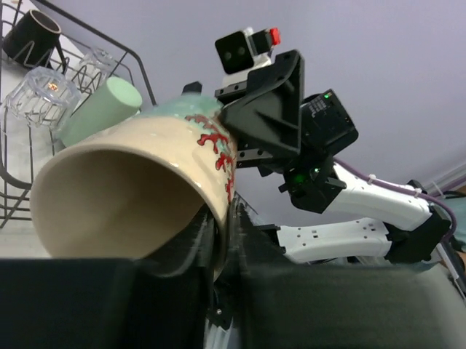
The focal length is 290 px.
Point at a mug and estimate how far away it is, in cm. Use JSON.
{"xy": [31, 40], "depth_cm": 46.2}
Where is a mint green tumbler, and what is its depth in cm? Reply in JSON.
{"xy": [117, 99], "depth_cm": 41.0}
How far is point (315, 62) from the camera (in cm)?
65.6
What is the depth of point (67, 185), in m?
0.136
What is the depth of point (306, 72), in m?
0.667
